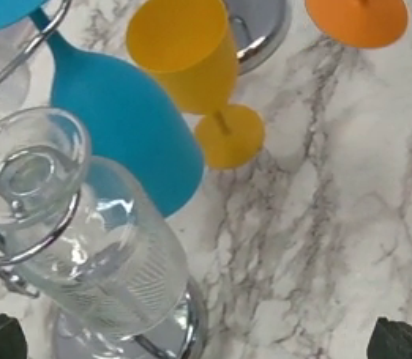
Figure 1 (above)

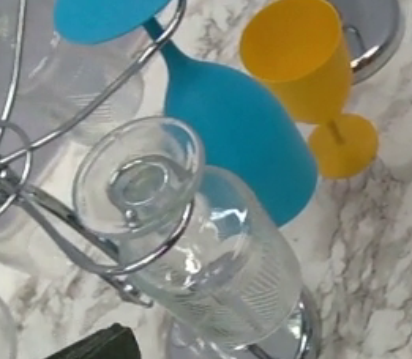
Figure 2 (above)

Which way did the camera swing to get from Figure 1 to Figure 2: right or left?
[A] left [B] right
A
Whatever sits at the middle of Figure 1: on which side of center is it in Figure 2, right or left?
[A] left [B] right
B
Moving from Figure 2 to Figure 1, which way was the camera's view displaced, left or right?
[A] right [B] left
A
